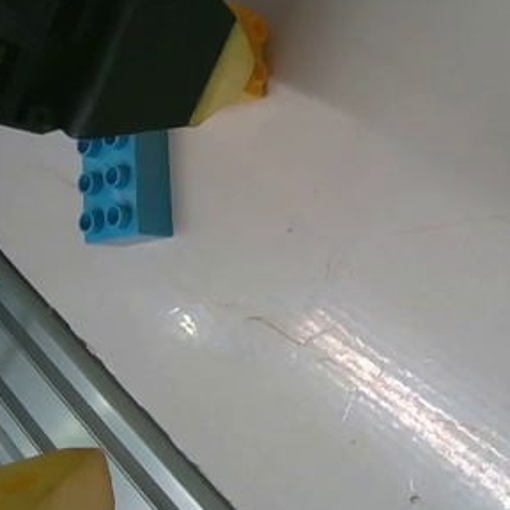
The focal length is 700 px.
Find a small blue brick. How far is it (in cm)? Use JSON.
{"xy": [123, 183], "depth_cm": 27.4}
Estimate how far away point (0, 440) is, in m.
0.339
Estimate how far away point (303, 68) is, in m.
0.257
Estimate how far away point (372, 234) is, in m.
0.237
